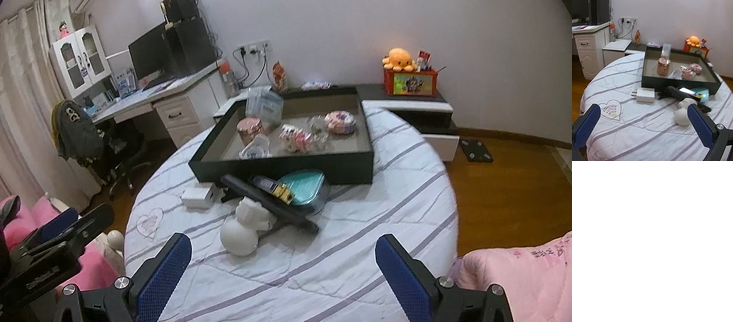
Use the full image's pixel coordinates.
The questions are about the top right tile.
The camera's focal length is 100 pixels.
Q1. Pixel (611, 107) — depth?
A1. 253 mm

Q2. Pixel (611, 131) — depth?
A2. 204 mm

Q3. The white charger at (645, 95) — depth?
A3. 283 mm

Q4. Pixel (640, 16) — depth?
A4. 1262 mm

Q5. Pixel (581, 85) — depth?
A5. 1201 mm

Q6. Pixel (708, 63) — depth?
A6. 1298 mm

